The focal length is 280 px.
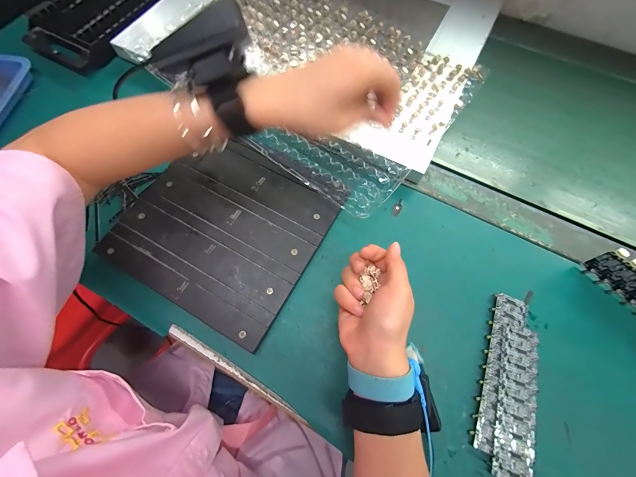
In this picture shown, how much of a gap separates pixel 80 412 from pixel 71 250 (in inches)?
5.25

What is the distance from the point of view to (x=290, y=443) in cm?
39.5

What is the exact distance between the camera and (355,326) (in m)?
0.254

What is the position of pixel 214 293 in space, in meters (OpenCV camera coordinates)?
(-0.115, 0.062, 0.315)

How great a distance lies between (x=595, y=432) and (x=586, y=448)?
18mm

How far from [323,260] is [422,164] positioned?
0.576ft

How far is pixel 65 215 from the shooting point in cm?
22.7

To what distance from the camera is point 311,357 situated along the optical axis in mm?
305

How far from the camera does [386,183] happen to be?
34.0cm

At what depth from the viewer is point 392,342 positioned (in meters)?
0.226

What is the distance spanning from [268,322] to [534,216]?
35.4cm

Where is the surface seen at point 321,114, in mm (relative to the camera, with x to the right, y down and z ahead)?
(3, -102, 230)

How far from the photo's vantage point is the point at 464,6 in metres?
0.471

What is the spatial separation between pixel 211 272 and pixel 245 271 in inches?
1.52

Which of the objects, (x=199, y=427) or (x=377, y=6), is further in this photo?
(x=377, y=6)

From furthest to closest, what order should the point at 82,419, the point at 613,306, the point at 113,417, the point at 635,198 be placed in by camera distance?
the point at 635,198 > the point at 613,306 > the point at 113,417 > the point at 82,419

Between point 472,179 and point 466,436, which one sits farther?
point 472,179

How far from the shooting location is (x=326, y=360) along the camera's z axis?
0.996 feet

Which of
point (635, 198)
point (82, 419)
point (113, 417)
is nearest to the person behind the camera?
point (82, 419)

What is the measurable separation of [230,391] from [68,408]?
26.9cm

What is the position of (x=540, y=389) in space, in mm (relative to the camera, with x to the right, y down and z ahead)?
(230, 156, 291)

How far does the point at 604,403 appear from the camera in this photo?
0.280 meters

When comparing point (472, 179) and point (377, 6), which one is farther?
point (377, 6)
